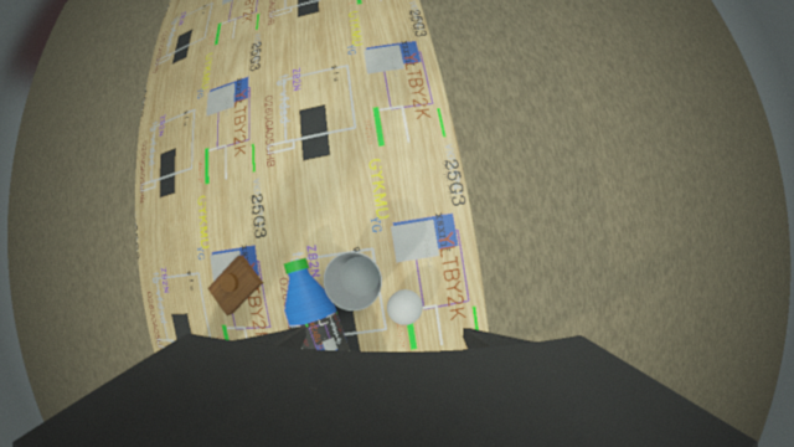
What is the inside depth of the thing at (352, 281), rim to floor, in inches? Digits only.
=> 2.3
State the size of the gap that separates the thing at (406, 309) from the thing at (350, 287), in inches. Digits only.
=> 0.7
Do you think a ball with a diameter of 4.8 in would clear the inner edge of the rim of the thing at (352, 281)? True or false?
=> false
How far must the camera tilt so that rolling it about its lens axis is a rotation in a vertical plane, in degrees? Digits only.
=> 85
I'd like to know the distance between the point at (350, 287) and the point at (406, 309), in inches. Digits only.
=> 3.2
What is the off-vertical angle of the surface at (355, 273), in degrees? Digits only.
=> 90
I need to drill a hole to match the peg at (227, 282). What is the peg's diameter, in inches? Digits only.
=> 1.0
